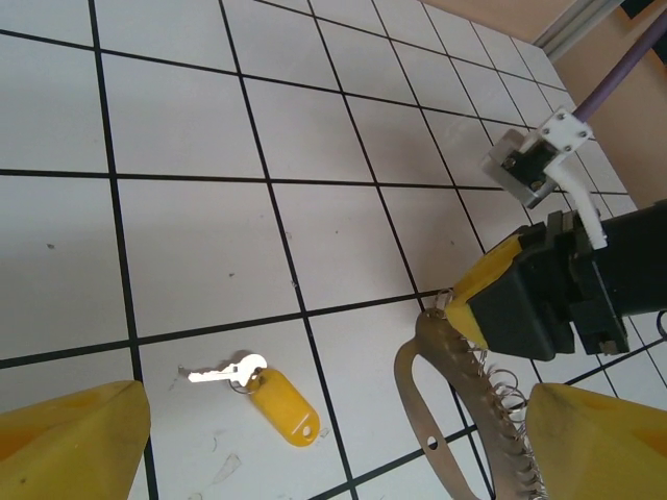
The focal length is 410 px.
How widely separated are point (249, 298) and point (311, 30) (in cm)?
28.9

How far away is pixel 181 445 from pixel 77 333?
7.4 centimetres

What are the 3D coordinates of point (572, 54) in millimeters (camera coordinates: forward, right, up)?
(736, 435, 357)

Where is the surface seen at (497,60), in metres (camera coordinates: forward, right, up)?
(0.594, 0.241, 0.278)

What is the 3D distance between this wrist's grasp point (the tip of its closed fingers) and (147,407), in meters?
0.04

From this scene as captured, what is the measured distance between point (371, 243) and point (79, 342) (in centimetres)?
20.0

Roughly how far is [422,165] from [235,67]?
0.19 meters

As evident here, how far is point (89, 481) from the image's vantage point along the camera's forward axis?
0.239 ft

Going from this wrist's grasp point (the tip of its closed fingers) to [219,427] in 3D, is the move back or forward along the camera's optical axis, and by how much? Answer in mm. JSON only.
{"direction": "forward", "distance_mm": 117}

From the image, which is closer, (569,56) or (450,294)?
(450,294)

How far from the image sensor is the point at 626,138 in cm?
66.9

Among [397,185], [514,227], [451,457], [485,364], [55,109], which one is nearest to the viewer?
[55,109]

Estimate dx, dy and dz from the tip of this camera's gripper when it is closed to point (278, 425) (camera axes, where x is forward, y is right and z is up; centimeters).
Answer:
(12.8, -3.0, -5.9)

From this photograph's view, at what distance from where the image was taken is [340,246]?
0.987 feet

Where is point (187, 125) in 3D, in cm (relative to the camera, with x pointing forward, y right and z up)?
(28.2, -9.9, 8.7)

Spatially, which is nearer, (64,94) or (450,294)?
(64,94)

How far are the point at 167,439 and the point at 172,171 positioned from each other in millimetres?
157

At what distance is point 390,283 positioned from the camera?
1.011 feet

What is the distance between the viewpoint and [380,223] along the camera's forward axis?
0.33 m

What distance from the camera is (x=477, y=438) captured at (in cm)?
28.6

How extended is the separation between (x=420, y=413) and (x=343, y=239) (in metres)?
0.13

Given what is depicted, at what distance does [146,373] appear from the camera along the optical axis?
0.672ft

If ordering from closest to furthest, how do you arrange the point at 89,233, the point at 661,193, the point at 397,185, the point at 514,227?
the point at 89,233, the point at 397,185, the point at 514,227, the point at 661,193

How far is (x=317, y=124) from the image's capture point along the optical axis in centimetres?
34.6

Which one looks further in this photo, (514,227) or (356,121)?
(514,227)

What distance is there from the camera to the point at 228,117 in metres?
0.30

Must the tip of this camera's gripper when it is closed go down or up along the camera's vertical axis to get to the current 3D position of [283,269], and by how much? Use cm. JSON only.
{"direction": "up", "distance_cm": 2.3}
